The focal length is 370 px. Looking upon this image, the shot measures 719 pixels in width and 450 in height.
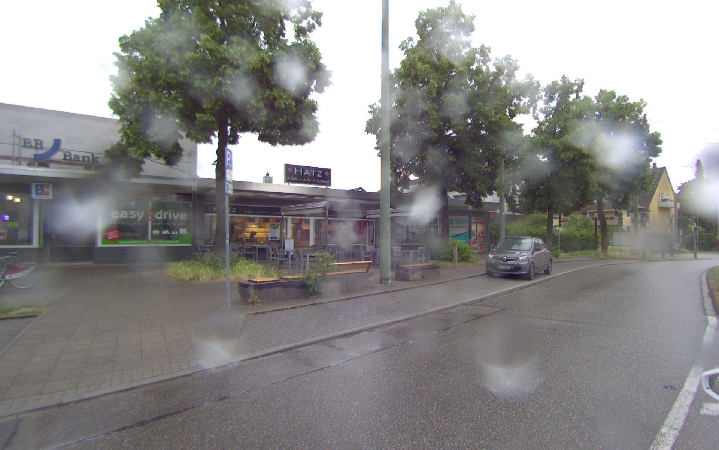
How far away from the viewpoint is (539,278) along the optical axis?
13.1 meters

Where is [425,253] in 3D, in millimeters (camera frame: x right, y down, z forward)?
(3065, 1189, 17798)

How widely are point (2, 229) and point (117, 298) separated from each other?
1116 cm

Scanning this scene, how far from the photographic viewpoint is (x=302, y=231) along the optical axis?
28.0 m

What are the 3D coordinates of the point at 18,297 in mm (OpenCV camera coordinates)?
(-7003, 1357, 7517)

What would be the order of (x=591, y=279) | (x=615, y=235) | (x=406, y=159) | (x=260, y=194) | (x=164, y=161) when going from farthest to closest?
1. (x=615, y=235)
2. (x=406, y=159)
3. (x=260, y=194)
4. (x=164, y=161)
5. (x=591, y=279)

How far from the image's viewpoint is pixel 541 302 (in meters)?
8.54

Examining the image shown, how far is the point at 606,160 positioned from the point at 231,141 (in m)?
22.0

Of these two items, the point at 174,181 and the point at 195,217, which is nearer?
the point at 174,181

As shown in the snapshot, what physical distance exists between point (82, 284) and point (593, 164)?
1149 inches

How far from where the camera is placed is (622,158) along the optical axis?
26.1m

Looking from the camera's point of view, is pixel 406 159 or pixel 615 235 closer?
pixel 406 159

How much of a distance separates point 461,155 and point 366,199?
6.18 m

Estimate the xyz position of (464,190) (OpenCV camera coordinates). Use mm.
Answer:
(5491, -1903, 19711)

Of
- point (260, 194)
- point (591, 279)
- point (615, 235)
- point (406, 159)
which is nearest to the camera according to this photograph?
point (591, 279)

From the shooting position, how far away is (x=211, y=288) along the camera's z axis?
32.0 ft

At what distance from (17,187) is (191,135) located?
972cm

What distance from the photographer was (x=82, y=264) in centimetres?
1527

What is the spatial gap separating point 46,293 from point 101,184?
8994 mm

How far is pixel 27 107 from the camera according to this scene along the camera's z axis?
1496 cm

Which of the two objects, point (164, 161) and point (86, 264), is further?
point (86, 264)

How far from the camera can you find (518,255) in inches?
533

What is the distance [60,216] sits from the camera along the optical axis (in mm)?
16961
